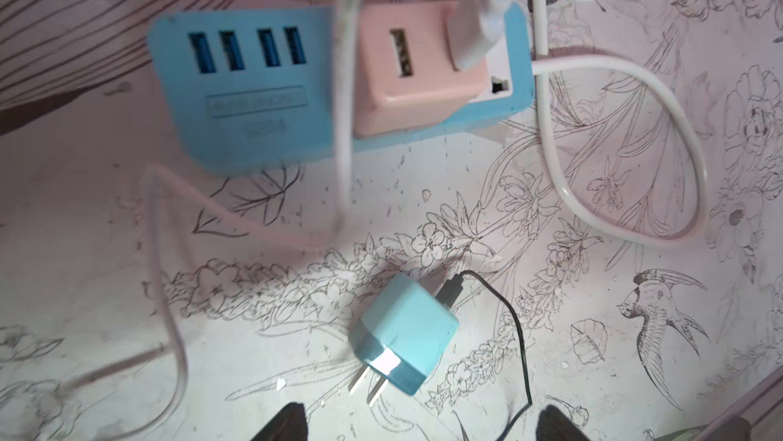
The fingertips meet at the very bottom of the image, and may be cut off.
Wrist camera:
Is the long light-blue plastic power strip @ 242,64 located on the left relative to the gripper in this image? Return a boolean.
True
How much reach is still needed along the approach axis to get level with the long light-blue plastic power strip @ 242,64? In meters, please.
Roughly 0.066 meters.
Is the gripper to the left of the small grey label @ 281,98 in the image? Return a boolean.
False
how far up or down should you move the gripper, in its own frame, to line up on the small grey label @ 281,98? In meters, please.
Shift 0.083 meters up.
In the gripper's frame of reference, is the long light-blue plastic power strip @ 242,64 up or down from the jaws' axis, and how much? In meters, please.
Move the gripper 0.093 meters up.
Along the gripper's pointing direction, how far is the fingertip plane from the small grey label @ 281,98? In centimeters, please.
6.6 centimeters more.
